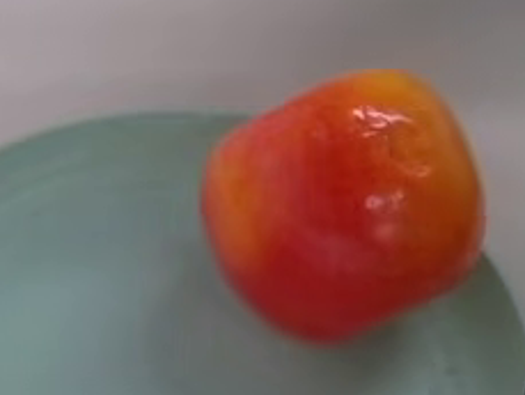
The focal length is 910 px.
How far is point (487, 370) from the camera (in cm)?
26.0
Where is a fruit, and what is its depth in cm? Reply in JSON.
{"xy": [345, 198], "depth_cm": 22.5}
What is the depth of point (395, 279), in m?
0.228
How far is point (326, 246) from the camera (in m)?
0.227
